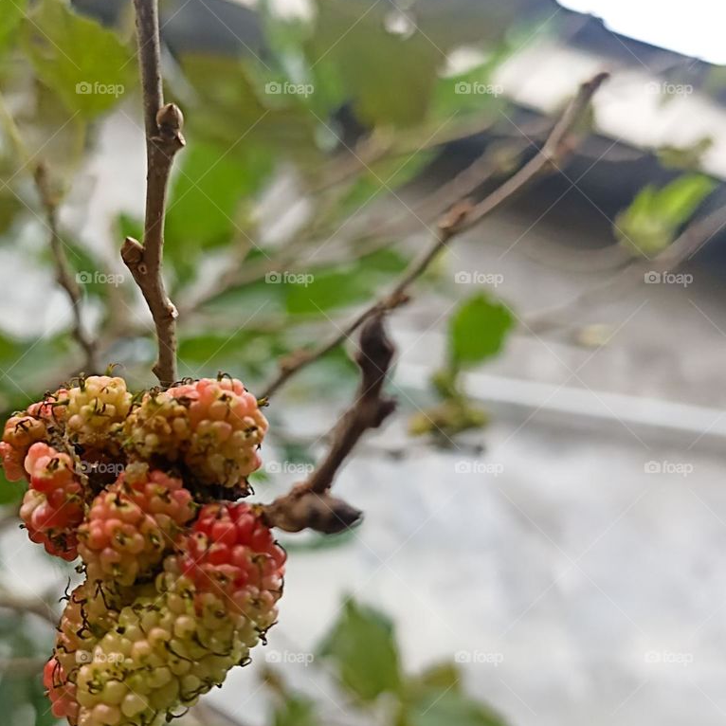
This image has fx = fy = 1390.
required jaw opening for the unripe green mulberry at pixel (200, 429):
1.2 cm
lens-to-cluster of mulberry fruit distance:
12.4 cm
